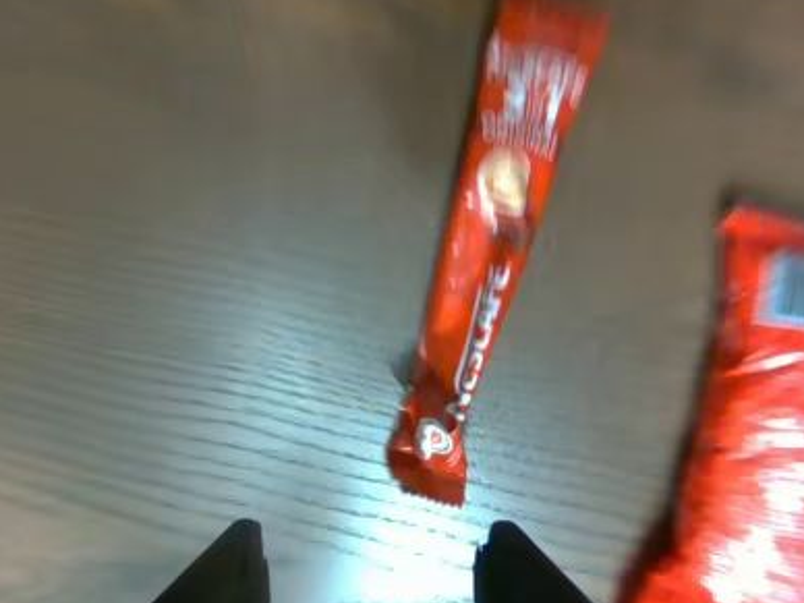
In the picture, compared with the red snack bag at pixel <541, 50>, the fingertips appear lower.
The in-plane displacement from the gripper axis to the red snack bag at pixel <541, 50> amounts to 51 millimetres to the right and 57 millimetres up.
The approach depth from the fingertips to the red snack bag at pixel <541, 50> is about 136 millimetres.
